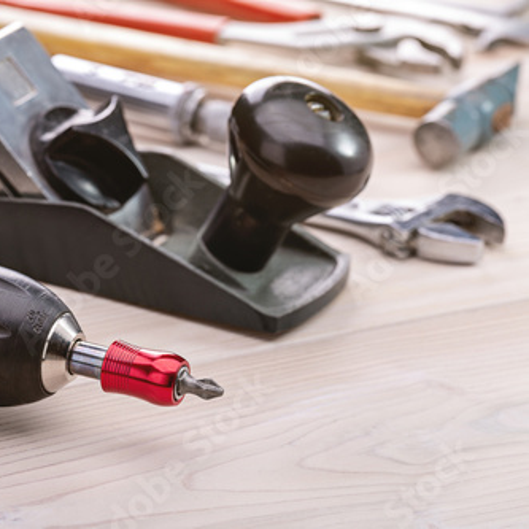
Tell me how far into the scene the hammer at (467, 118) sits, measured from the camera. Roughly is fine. 30 inches
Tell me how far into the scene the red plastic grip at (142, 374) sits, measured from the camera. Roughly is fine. 20 inches
